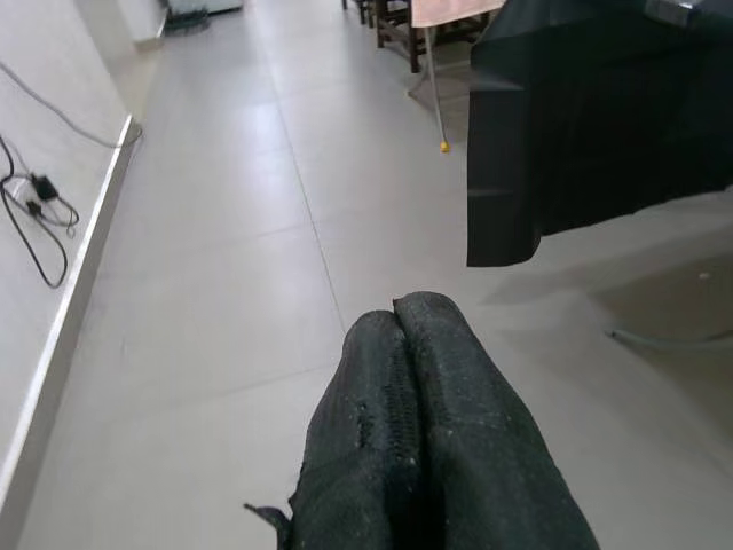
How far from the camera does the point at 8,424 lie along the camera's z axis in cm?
88.3

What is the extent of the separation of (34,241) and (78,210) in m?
0.26

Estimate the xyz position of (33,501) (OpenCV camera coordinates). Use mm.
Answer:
(-629, 422, 864)

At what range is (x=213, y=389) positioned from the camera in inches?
38.77

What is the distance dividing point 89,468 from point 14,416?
180 mm

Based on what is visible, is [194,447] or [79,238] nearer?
[194,447]

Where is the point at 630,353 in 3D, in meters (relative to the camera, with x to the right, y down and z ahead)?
(0.522, 0.159, 0.934)

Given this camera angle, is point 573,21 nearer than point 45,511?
Yes

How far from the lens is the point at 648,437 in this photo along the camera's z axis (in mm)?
827

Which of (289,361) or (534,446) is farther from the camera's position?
(289,361)

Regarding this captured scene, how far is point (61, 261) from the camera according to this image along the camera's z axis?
3.816 feet

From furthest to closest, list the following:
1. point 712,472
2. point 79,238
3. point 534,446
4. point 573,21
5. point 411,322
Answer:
point 79,238, point 712,472, point 573,21, point 411,322, point 534,446

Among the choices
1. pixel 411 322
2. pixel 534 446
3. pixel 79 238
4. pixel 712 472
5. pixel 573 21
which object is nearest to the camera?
pixel 534 446

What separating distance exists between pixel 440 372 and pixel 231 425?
941 millimetres

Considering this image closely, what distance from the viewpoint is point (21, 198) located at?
3.470 feet

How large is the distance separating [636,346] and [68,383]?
1.23 metres

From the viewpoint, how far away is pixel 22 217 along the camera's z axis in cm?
104.9

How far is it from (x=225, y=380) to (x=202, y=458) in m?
0.17

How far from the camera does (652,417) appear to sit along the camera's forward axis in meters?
0.85

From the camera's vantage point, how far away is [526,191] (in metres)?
0.81

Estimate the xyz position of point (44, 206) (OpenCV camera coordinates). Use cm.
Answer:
(-80.9, -16.8, 114.3)

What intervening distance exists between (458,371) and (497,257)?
2.912 feet

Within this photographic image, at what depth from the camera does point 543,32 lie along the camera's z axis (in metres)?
0.61
